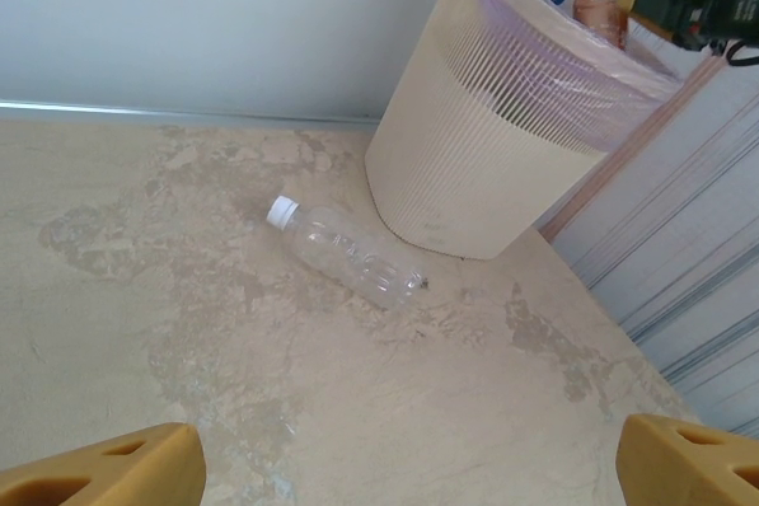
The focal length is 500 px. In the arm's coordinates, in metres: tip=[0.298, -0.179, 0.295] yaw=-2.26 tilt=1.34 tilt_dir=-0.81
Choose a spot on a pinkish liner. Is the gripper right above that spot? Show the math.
Pinkish liner: at (558, 59)
Where the gripper would land: below the picture
Error right in the picture ~ 0.148 m
Error up in the picture ~ 0.397 m
Picture right, in the arm's axes = (cos(yaw), sin(yaw)) = (cos(-2.26), sin(-2.26)) = (-0.636, -0.772)
Picture up, in the arm's axes = (-sin(yaw), cos(yaw)) = (0.772, -0.636)
Move = error right * picture right + error up * picture up = 0.148 * (-0.636, -0.772) + 0.397 * (0.772, -0.636) = (0.212, -0.367) m
Target = tip + move = (0.298, -0.179) + (0.212, -0.367) = (0.510, -0.546) m
Length of the move = sqrt(0.212**2 + (-0.367)**2) = 0.424 m
Lined up (within 0.02 m)? 0.424 >= 0.02, so no
